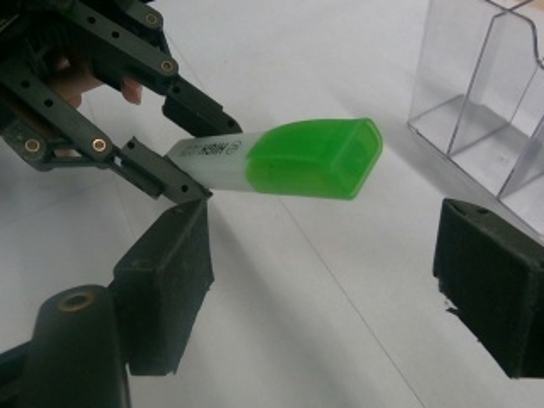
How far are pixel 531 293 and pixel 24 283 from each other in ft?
0.84

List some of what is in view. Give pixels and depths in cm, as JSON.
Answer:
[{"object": "cap", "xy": [317, 157], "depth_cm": 10.7}]

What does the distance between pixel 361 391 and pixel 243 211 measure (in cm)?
12.2

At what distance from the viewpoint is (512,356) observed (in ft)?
0.23

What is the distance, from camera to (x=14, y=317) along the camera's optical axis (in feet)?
0.70

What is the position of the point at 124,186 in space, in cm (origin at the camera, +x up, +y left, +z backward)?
(1.2, 10.2, -26.3)

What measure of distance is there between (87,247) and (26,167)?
0.10m

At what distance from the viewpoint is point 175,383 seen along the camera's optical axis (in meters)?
0.18

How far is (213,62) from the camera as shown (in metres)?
0.34

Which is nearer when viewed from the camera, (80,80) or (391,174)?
(80,80)

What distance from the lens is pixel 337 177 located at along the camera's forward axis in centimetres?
10.5

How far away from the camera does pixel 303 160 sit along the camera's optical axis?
0.11 meters

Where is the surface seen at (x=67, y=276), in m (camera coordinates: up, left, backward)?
(-0.043, 0.122, -0.226)

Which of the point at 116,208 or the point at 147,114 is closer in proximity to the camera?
the point at 116,208

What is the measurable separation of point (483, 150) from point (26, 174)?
1.026 ft

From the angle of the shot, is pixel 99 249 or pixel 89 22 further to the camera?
pixel 99 249

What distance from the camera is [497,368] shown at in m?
0.16

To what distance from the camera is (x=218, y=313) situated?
19.8 cm
